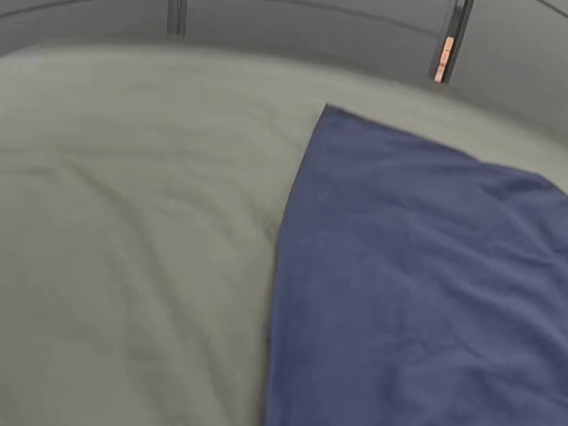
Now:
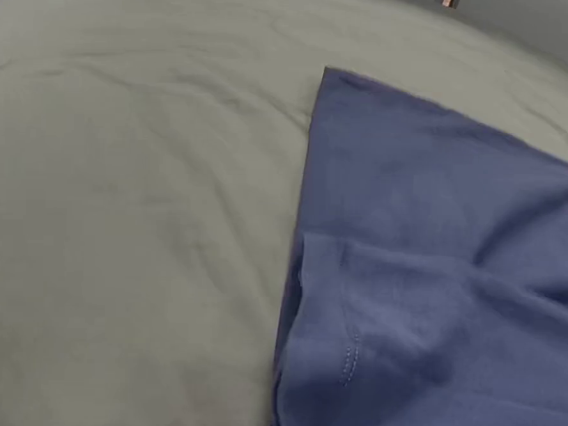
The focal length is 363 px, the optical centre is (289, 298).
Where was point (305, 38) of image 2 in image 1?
[298, 135]
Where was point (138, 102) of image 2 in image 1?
[118, 220]
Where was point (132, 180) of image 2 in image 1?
[106, 326]
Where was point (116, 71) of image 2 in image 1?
[98, 176]
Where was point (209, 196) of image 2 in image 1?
[188, 351]
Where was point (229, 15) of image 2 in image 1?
[221, 106]
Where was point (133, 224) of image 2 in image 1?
[107, 383]
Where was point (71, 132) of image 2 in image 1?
[46, 254]
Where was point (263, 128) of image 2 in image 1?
[250, 260]
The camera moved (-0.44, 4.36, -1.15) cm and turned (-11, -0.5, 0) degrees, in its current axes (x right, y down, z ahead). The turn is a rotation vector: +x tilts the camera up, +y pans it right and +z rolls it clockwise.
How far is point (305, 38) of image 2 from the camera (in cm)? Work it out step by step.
In image 1: (298, 135)
Lens distortion: too large to triangulate
Depth by eye ~ 30.0 cm
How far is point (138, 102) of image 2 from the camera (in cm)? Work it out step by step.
In image 1: (118, 220)
Lens distortion: too large to triangulate
Depth by eye ~ 20.6 cm
